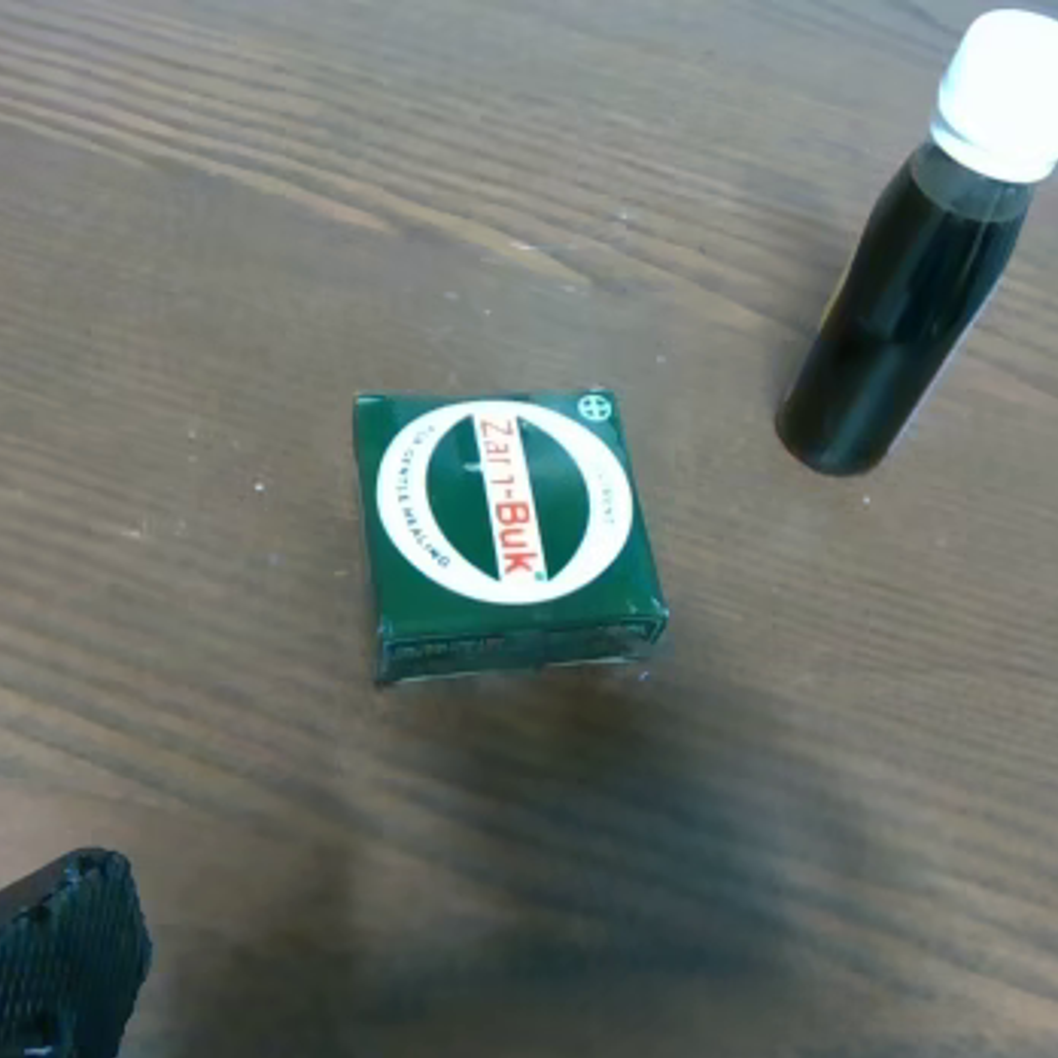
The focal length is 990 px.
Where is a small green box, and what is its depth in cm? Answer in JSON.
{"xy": [512, 573], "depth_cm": 20.6}
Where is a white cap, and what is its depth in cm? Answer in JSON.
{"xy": [1026, 77], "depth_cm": 19.4}
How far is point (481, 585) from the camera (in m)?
0.203
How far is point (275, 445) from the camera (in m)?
0.247
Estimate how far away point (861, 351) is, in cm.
24.1
